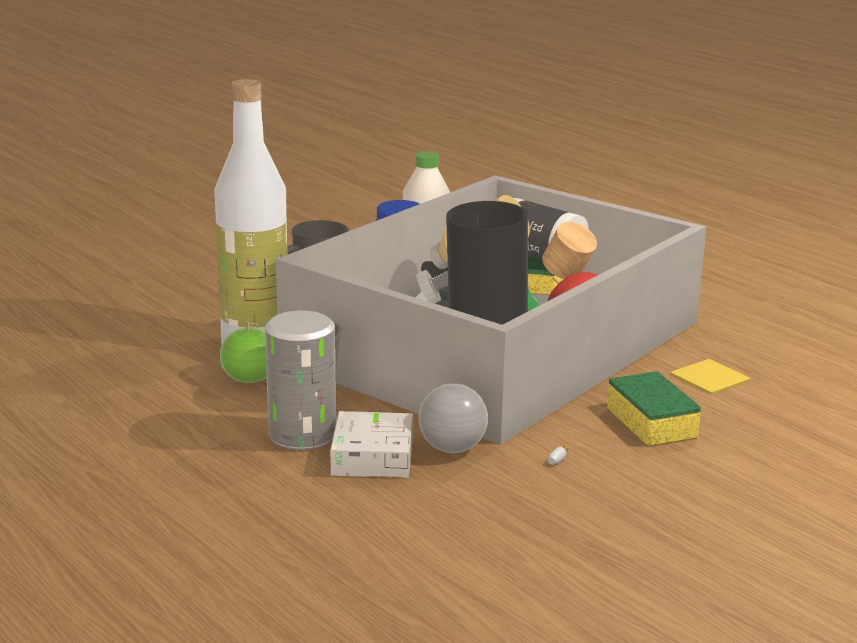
<question>Compute the depth of the bottle located at (248, 219) in camera coordinates. A rough figure will do.</question>
<answer>I'd estimate 1.5 m.</answer>
<question>Find the distance between the sponge located at (653, 408) and the camera. A rough figure will do.</question>
<answer>1.4 m, roughly.</answer>
<question>Tell me the distance between the camera and the ball located at (453, 418). A rough figure will do.</question>
<answer>Approximately 1.3 m.</answer>
<question>Could you check which is nearer to the camera, the point at (223, 624) or the plug located at (558, 455)?</question>
<answer>Should be the point at (223, 624).</answer>
<question>How far into the scene is the point at (668, 263), counting from the camera? A rough figure will do.</question>
<answer>Roughly 1.6 m.</answer>
<question>Which of the point at (769, 58) and the point at (464, 406) is at the greater distance from the camera?</question>
<answer>The point at (769, 58) is the more distant one.</answer>
<question>The point at (583, 185) is how far from the camera? A rough figure will do.</question>
<answer>Around 2.1 m.</answer>
